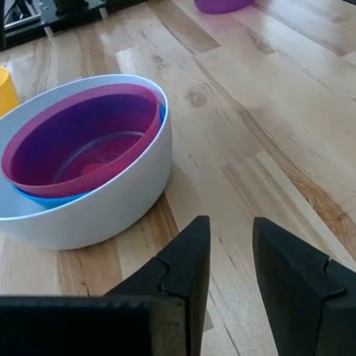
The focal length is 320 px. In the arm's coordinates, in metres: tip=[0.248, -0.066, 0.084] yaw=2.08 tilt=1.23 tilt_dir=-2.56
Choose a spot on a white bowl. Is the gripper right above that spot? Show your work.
White bowl: at (99, 202)
Going straight down, the gripper lands at: (259, 344)
Error right in the picture ≈ -0.080 m
Error up in the picture ≈ 0.063 m
Picture right, in the arm's axes = (cos(yaw), sin(yaw)) = (cos(2.08), sin(2.08)) = (-0.487, 0.873)
Picture up, in the arm's axes = (-sin(yaw), cos(yaw)) = (-0.873, -0.487)
Move = error right × picture right + error up × picture up = -0.080 × (-0.487, 0.873) + 0.063 × (-0.873, -0.487) = (-0.016, -0.101) m
Goal = tip + move = (0.248, -0.066) + (-0.016, -0.101) = (0.232, -0.167) m
Distance to move = √((-0.016)² + (-0.101)²) = 0.102 m
Lined up (within 0.02 m)? 0.102 ≥ 0.02, so no
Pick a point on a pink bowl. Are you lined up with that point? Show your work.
Pink bowl: at (83, 138)
Going straight down, the gripper lands at: (259, 344)
Error right in the picture ≈ -0.132 m
Error up in the picture ≈ 0.173 m
Picture right, in the arm's axes = (cos(yaw), sin(yaw)) = (cos(2.08), sin(2.08)) = (-0.487, 0.873)
Picture up, in the arm's axes = (-sin(yaw), cos(yaw)) = (-0.873, -0.487)
Move = error right × picture right + error up × picture up = -0.132 × (-0.487, 0.873) + 0.173 × (-0.873, -0.487) = (-0.087, -0.199) m
Goal = tip + move = (0.248, -0.066) + (-0.087, -0.199) = (0.161, -0.265) m
Distance to move = √((-0.087)² + (-0.199)²) = 0.217 m
Lined up (within 0.02 m)? 0.217 ≥ 0.02, so no
